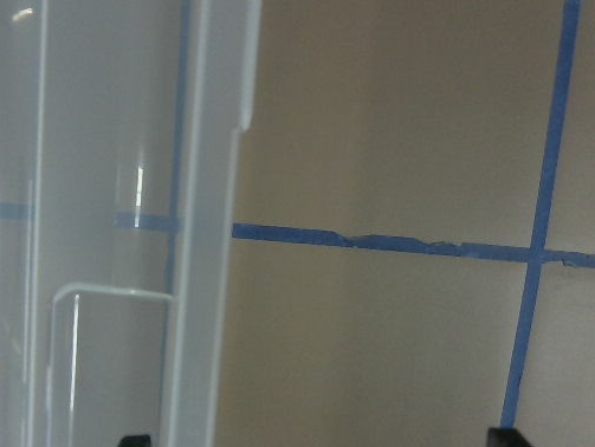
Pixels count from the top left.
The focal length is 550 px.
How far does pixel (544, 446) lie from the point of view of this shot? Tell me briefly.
Roughly 15.3 inches.
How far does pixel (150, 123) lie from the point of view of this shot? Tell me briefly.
Roughly 13.4 inches.
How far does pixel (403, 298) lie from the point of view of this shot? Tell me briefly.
Roughly 14.4 inches.
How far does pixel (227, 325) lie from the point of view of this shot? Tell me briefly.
Roughly 14.2 inches.
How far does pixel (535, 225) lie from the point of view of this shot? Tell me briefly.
Roughly 14.4 inches.
